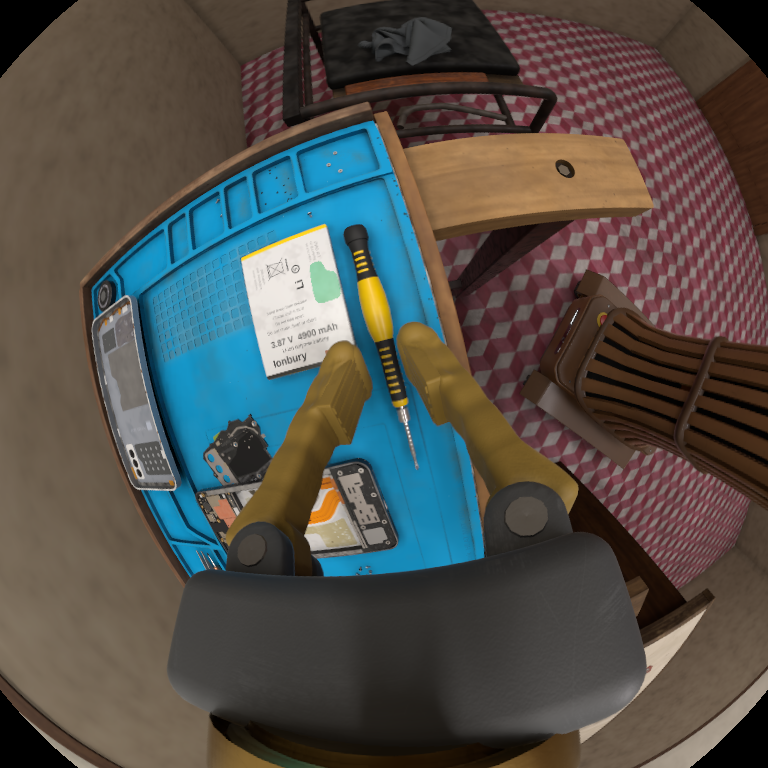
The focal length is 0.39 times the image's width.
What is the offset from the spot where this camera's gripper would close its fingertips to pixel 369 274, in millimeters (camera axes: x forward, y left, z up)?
(13, 8, 46)

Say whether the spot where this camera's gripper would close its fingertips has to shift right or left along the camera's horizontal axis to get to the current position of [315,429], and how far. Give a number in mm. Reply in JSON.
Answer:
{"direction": "left", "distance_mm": 23}

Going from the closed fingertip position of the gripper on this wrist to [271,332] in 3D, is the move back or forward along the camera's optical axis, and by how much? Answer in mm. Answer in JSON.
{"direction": "forward", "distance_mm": 33}

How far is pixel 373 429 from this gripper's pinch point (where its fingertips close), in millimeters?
56

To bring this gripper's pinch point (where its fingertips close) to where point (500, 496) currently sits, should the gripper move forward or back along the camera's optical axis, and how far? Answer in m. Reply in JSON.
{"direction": "back", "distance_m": 0.079}

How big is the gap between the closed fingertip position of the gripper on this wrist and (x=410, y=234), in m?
0.08

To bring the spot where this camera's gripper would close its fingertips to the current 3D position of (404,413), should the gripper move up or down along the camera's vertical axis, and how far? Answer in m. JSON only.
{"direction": "down", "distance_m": 0.028}

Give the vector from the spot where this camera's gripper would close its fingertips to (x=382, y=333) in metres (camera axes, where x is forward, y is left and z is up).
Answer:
(0.017, 0.001, 0.015)

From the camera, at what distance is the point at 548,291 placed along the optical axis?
0.83 metres

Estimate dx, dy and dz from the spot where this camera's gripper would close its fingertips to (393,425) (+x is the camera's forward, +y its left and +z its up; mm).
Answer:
(38, -6, -36)

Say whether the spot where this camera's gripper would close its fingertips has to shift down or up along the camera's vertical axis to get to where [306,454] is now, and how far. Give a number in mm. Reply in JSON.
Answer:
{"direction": "down", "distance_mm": 34}

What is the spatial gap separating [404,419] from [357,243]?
0.10 metres

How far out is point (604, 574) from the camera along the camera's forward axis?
0.03 meters

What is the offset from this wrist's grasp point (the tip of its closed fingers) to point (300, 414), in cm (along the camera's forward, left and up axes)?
(-3.2, 3.0, -2.3)

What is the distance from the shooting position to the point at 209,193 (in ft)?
0.51

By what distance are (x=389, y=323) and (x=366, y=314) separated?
1.3 cm

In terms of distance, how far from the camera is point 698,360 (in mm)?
352

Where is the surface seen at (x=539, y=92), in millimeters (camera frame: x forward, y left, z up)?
(279, -269, 503)

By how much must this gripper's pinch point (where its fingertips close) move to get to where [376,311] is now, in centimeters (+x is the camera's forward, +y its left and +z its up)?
(1.4, 0.4, 2.6)
